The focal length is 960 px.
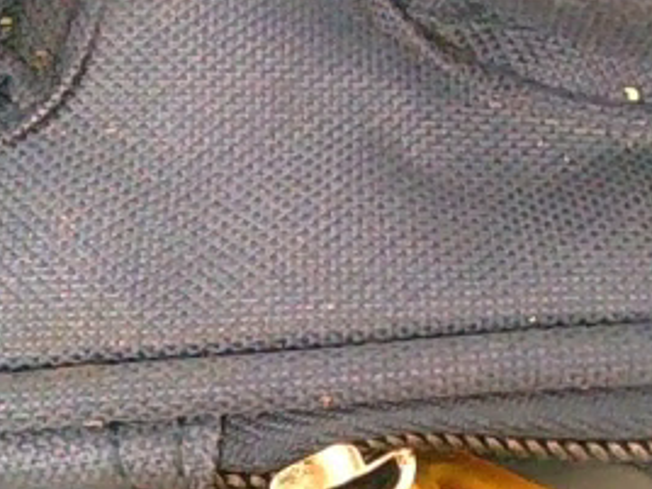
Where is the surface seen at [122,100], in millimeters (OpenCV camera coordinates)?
(-19, -14, 92)

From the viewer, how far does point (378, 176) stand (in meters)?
0.090

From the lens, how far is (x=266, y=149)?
0.091 m

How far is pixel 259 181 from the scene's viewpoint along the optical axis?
91 millimetres

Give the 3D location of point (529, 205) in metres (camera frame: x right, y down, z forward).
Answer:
(0.019, -0.004, 0.088)

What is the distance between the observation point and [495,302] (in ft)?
0.285

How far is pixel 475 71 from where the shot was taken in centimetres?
8.6

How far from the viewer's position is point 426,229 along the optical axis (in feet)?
0.293

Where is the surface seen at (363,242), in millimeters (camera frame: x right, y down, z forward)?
(4, 0, 89)

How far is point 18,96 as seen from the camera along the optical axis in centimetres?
9.3

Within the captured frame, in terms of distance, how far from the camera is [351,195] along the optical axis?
0.296 ft

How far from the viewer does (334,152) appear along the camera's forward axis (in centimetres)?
9.0
